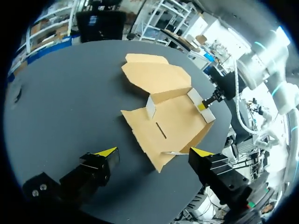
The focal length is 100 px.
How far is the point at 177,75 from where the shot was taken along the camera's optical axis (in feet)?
1.073

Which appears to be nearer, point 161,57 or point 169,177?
point 169,177

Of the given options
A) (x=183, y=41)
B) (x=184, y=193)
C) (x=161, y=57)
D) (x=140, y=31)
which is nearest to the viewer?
(x=184, y=193)

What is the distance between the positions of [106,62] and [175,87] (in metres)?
0.246

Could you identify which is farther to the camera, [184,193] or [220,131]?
[220,131]

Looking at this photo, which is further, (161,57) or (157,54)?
(157,54)

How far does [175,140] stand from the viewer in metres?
0.234

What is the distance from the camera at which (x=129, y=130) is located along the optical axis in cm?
19.9

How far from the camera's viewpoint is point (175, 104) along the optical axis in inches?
11.79

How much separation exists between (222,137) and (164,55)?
0.509m

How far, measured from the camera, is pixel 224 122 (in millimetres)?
427

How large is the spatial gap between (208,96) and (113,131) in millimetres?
494

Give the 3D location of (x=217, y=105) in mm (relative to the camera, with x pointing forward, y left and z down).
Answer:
(470, -358, -55)

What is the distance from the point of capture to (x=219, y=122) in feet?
1.282

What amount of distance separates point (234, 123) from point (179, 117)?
3.546ft

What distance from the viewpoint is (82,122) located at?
0.518 ft

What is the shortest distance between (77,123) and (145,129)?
14.7 cm

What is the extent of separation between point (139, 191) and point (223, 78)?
342mm

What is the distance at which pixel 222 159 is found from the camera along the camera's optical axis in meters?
0.064

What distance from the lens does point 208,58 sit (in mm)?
1454

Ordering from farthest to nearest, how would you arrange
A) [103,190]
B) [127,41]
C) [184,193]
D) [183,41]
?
[183,41]
[127,41]
[184,193]
[103,190]

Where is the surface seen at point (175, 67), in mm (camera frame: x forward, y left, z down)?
(353, -85, -190)

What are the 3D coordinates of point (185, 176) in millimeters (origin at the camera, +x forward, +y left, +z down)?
(198, -76, 150)
